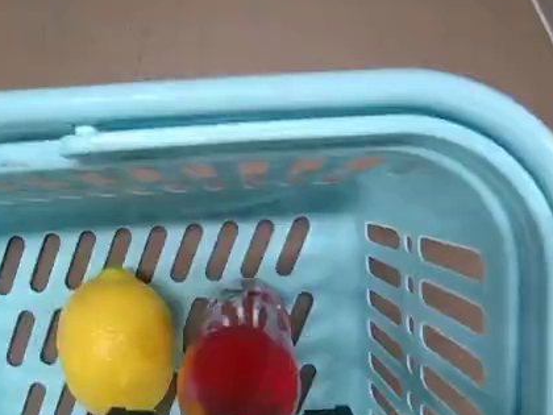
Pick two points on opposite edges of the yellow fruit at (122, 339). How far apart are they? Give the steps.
True span ≈ 6.1 cm
Edges: (58, 350), (172, 332)
Span in pixels = √((172 − 58)² + (350 − 332)²) = 115 px
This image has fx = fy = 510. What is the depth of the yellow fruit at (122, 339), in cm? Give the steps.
Distance = focal length × true span ÷ span in pixels = 510 × 6.1 ÷ 115 = 27.1 cm
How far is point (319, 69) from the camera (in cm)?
30.0
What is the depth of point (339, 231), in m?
0.313
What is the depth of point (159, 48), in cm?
29.6
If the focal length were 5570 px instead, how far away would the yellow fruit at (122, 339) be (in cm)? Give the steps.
Distance = focal length × true span ÷ span in pixels = 5570 × 6.1 ÷ 115 = 295.5 cm
